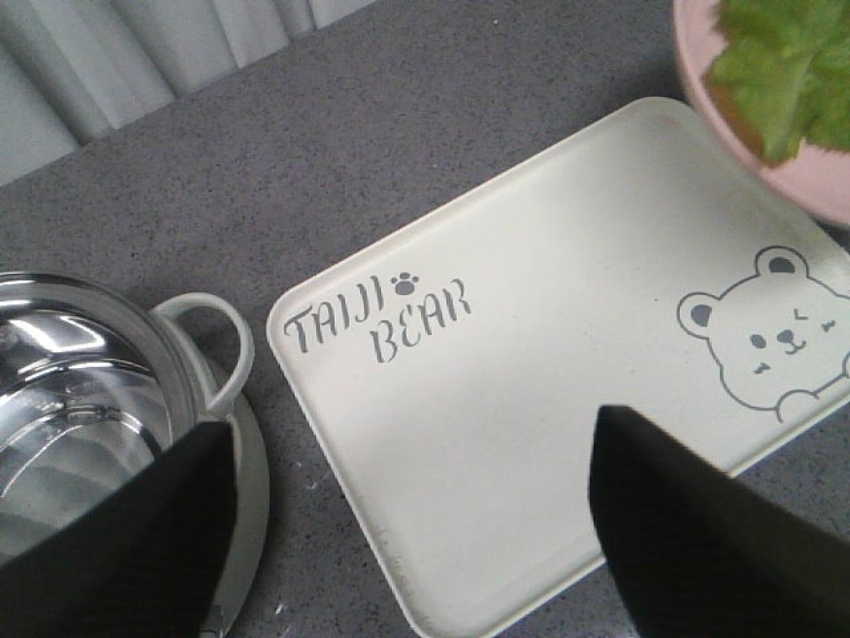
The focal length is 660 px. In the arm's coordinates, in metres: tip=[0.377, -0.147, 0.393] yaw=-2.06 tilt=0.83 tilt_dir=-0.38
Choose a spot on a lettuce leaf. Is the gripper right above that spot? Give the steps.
Lettuce leaf: at (784, 67)
Going straight down, the gripper lands at: (456, 558)
Offset right in the picture ~ 0.180 m
Offset up in the picture ~ 0.230 m
Picture right, in the arm's axes = (cos(yaw), sin(yaw)) = (cos(-2.06), sin(-2.06)) = (-0.470, -0.883)
Picture up, in the arm's axes = (-sin(yaw), cos(yaw)) = (0.883, -0.470)
Move = offset right * picture right + offset up * picture up = 0.180 * (-0.470, -0.883) + 0.230 * (0.883, -0.470) = (0.118, -0.267) m
Goal = tip + move = (0.377, -0.147) + (0.118, -0.267) = (0.495, -0.414) m
Length of the move = sqrt(0.118**2 + (-0.267)**2) = 0.292 m
Lined up (within 0.02 m)? 0.292 >= 0.02, so no
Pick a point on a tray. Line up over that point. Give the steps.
Tray: at (624, 269)
Going straight down, the gripper lands at: (456, 558)
Offset right in the picture ~ 0.128 m
Offset up in the picture ~ 0.196 m
Picture right, in the arm's axes = (cos(yaw), sin(yaw)) = (cos(-2.06), sin(-2.06)) = (-0.470, -0.883)
Picture up, in the arm's axes = (-sin(yaw), cos(yaw)) = (0.883, -0.470)
Move = offset right * picture right + offset up * picture up = 0.128 * (-0.470, -0.883) + 0.196 * (0.883, -0.470) = (0.113, -0.205) m
Goal = tip + move = (0.377, -0.147) + (0.113, -0.205) = (0.490, -0.352) m
Length of the move = sqrt(0.113**2 + (-0.205)**2) = 0.234 m
Lined up to begin with (within 0.02 m)? 0.234 >= 0.02, so no
